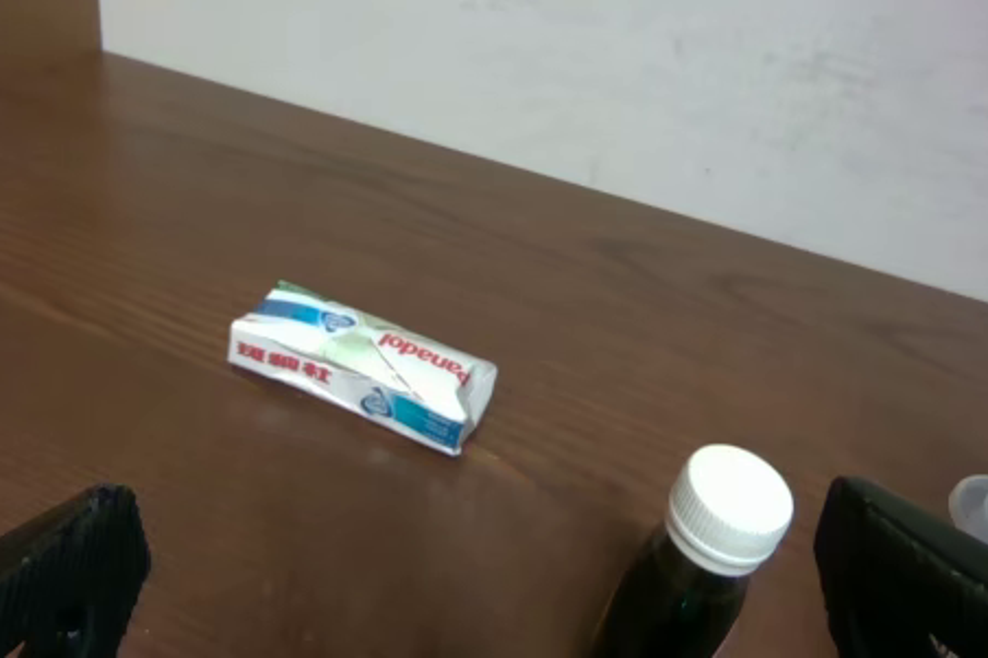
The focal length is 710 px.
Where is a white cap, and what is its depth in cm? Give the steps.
Position in the image: (733, 501)
Edge pixels: (701, 564), (755, 456)
Size in pixels = sqrt((755 - 701)^2 + (564 - 456)^2) = 121 px
Actual size: about 3.3 cm
Depth = focal length * actual size / size in pixels = 710 * 3.3 / 121 = 19.4 cm
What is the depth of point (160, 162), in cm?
52.4
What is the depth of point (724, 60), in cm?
53.3
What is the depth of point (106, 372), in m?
0.336
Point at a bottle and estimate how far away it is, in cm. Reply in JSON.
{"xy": [680, 593], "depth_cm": 19.1}
